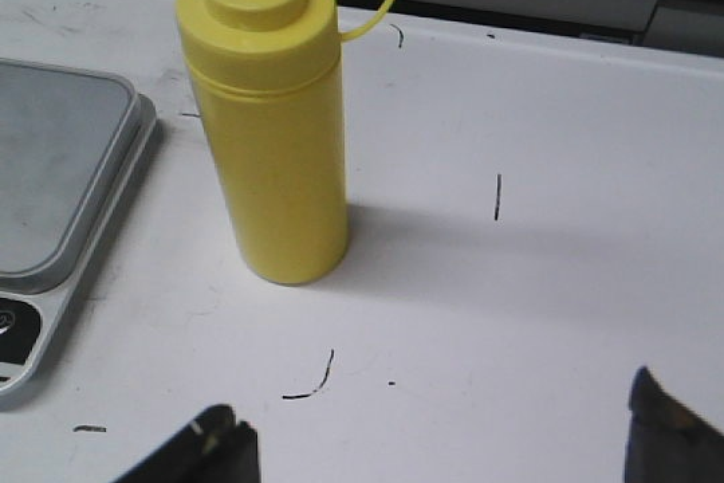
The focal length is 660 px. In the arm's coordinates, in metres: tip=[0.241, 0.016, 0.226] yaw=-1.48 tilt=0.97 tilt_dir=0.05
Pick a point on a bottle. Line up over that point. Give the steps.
Bottle: pixel (260, 34)
Spot straight below the gripper: below the picture
Offset right in the picture ≈ -0.061 m
Offset up in the picture ≈ 0.168 m
Picture right, in the arm's axes = (cos(yaw), sin(yaw)) = (cos(-1.48), sin(-1.48)) = (0.091, -0.996)
Picture up, in the arm's axes = (-sin(yaw), cos(yaw)) = (0.996, 0.091)
Move = offset right × picture right + offset up × picture up = -0.061 × (0.091, -0.996) + 0.168 × (0.996, 0.091) = (0.162, 0.076) m
Target = tip + move = (0.241, 0.016) + (0.162, 0.076) = (0.403, 0.092) m
Length of the move = √(0.162² + 0.076²) = 0.179 m
Lined up before moving (within 0.02 m)? 0.179 ≥ 0.02, so no
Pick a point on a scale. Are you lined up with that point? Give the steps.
Scale: pixel (75, 128)
Spot straight below the gripper: below the picture
Offset right in the picture ≈ -0.192 m
Offset up in the picture ≈ 0.238 m
Picture right, in the arm's axes = (cos(yaw), sin(yaw)) = (cos(-1.48), sin(-1.48)) = (0.091, -0.996)
Picture up, in the arm's axes = (-sin(yaw), cos(yaw)) = (0.996, 0.091)
Move = offset right × picture right + offset up × picture up = -0.192 × (0.091, -0.996) + 0.238 × (0.996, 0.091) = (0.220, 0.213) m
Target = tip + move = (0.241, 0.016) + (0.220, 0.213) = (0.461, 0.229) m
Length of the move = √(0.220² + 0.213²) = 0.306 m
Lined up (within 0.02 m)? 0.306 ≥ 0.02, so no
